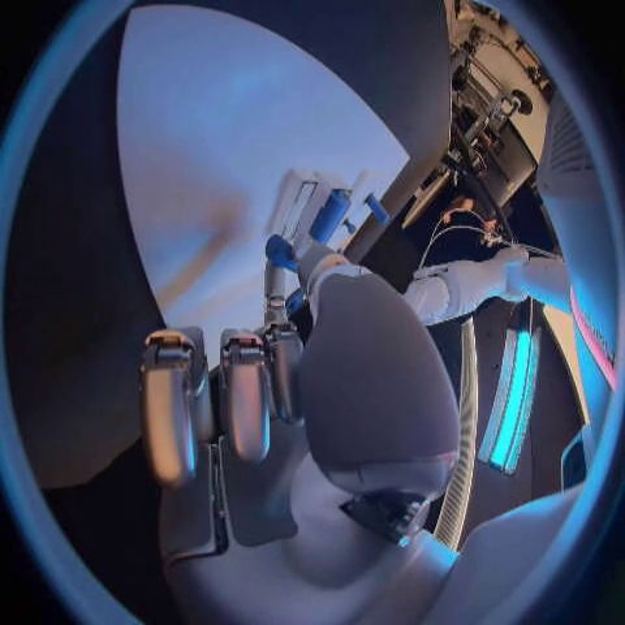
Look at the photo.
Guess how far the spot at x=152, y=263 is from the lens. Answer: 0.086m
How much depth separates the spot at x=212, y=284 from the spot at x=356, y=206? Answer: 0.095m
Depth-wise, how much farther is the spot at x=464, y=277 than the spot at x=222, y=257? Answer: 0.172m
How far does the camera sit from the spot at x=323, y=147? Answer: 0.122m
